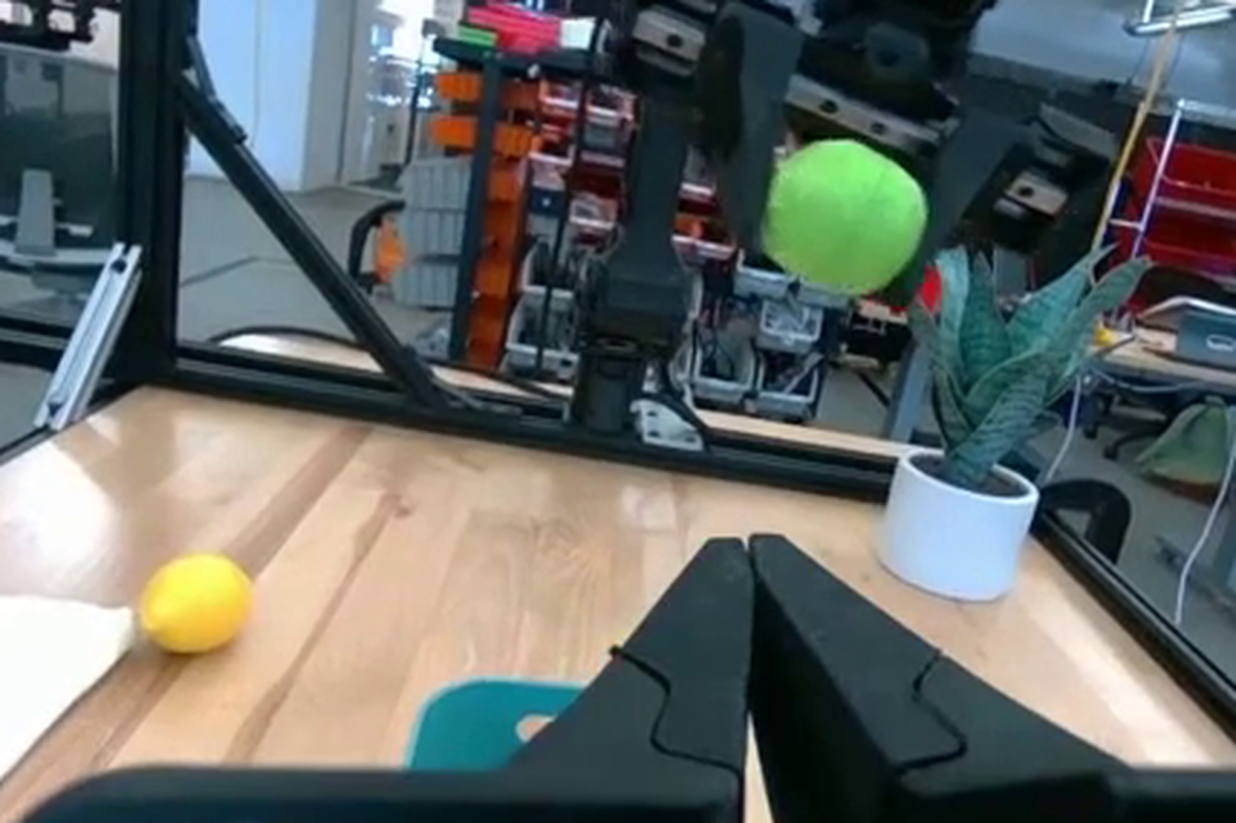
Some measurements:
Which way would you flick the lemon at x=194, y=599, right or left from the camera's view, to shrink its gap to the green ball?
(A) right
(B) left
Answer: (A)
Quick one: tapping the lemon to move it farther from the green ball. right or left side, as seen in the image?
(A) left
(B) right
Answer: (B)
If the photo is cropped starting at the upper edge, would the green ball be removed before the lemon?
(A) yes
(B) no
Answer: (A)
